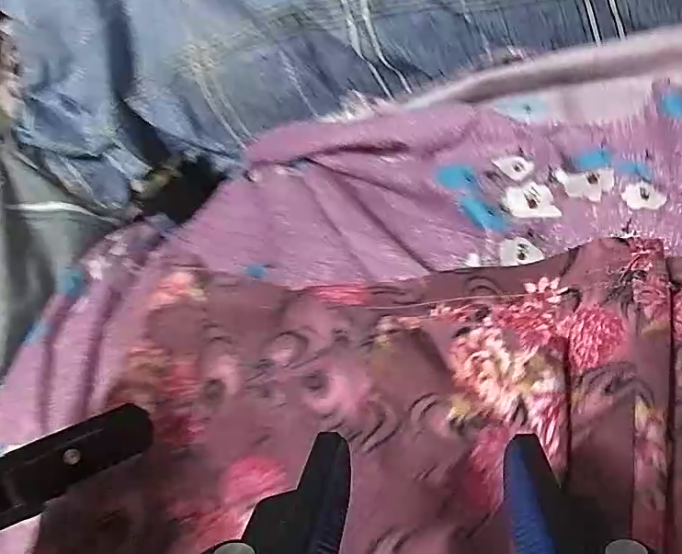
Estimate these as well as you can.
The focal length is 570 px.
the point at x=56, y=337 observed depth (inches) = 15
the point at x=121, y=336 camera range (inches) = 13
camera range to the point at x=23, y=122 (inches) = 20
closest to lens, the point at x=367, y=111 or the point at x=299, y=343 = point at x=299, y=343
3D dist the point at x=23, y=122 to the point at x=121, y=336 (inches) = 14
line length the point at x=211, y=68 to the point at x=56, y=337 (inches) = 9
